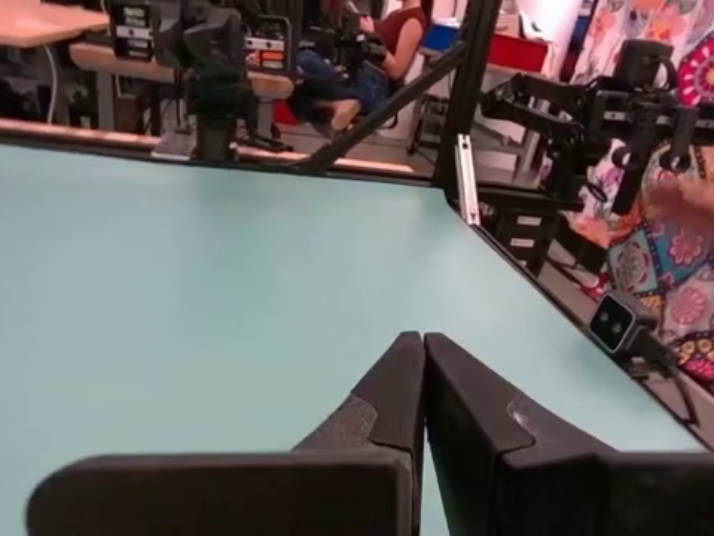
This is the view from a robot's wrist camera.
Of the spot at 557,146 and the spot at 201,392, the one sitting further away is the spot at 557,146.
The distance between the lens and the spot at 322,389 is 36.7 cm.
In this image, the depth of the spot at 433,177 is roughly 81.0 cm.
The distance from the camera to the spot at 91,230 comes out to 52.0 cm.
